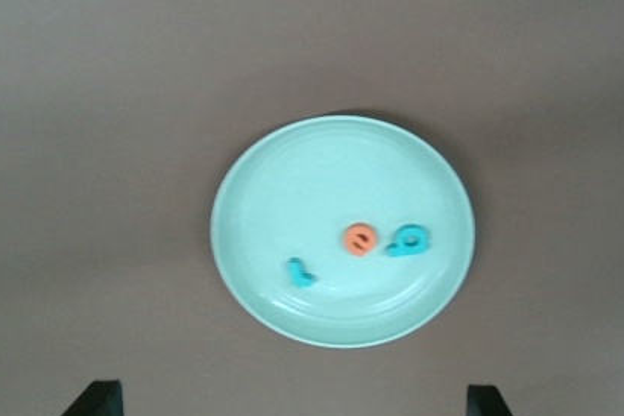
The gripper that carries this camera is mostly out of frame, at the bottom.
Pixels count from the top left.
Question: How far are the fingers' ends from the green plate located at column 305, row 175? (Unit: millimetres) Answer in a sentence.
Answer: From the end effector fingertips to the green plate located at column 305, row 175 it is 291 mm.

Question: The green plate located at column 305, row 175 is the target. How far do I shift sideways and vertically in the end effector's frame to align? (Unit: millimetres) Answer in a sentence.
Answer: The in-plane displacement from the gripper axis to the green plate located at column 305, row 175 amounts to 12 mm left and 34 mm up.

